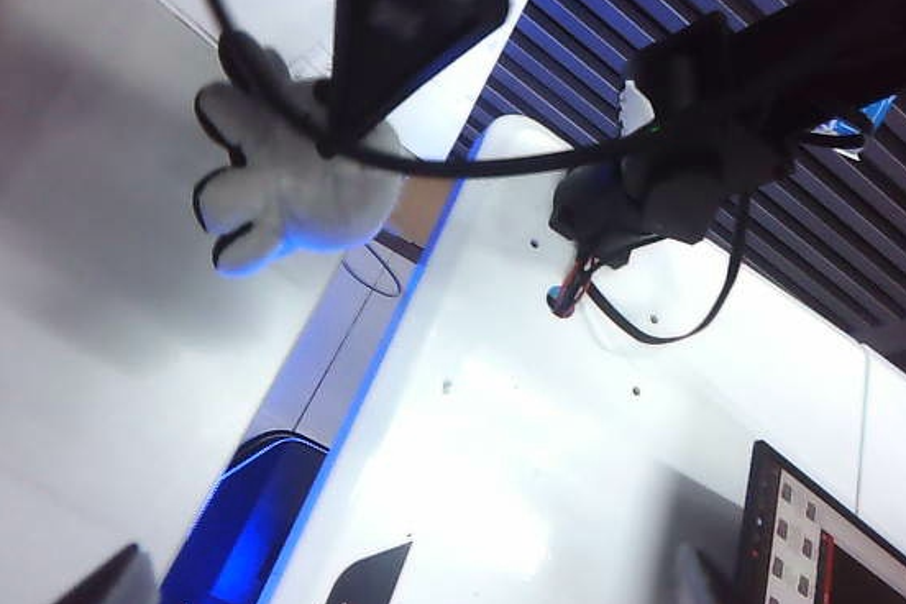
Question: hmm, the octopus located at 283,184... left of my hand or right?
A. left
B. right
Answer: A. left

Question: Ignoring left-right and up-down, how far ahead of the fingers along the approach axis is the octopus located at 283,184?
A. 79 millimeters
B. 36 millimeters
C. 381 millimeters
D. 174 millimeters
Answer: D. 174 millimeters

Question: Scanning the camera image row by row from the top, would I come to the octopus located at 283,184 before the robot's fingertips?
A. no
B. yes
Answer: B. yes

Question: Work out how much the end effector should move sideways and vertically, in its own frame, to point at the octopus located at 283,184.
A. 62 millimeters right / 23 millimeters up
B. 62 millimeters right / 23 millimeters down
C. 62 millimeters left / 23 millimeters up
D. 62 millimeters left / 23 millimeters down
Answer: D. 62 millimeters left / 23 millimeters down

